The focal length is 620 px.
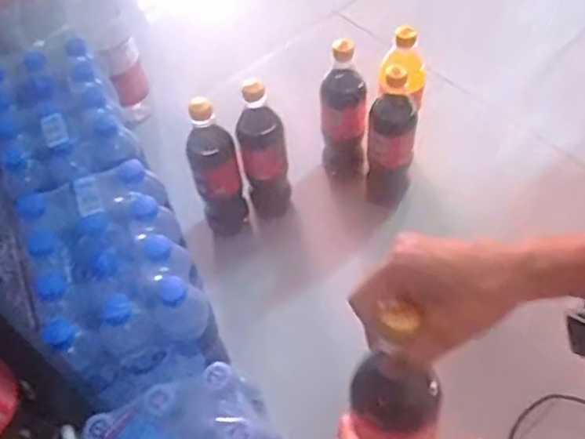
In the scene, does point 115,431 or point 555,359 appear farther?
point 555,359

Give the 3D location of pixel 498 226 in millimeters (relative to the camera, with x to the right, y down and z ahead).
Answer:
(428, 14, 1293)

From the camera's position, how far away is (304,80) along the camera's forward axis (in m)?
1.420

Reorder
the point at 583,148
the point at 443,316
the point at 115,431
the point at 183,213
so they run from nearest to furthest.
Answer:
the point at 443,316 < the point at 115,431 < the point at 583,148 < the point at 183,213

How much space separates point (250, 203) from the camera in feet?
3.207

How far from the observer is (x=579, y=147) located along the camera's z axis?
1.172 meters

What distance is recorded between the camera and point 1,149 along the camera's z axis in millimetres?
897

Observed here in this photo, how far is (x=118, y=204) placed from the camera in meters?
0.786

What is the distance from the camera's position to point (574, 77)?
111.4 cm

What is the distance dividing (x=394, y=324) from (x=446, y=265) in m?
0.053

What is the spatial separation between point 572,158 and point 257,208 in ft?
2.068

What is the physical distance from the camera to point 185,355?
74.8 cm

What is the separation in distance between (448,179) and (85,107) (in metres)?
0.709

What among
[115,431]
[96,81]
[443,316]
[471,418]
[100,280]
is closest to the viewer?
[443,316]

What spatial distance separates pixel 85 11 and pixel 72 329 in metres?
0.557

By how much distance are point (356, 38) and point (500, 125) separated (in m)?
0.358

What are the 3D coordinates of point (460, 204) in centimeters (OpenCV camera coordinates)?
(34.3, -3.0, 127.0)

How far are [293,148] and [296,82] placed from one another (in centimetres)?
17.2

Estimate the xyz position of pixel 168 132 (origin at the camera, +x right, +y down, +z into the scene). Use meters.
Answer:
(-0.252, -0.176, 1.263)

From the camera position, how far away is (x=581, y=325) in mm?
453

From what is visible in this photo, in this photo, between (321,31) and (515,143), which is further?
(321,31)

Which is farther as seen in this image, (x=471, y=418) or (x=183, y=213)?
(x=183, y=213)

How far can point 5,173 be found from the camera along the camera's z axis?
0.834 metres
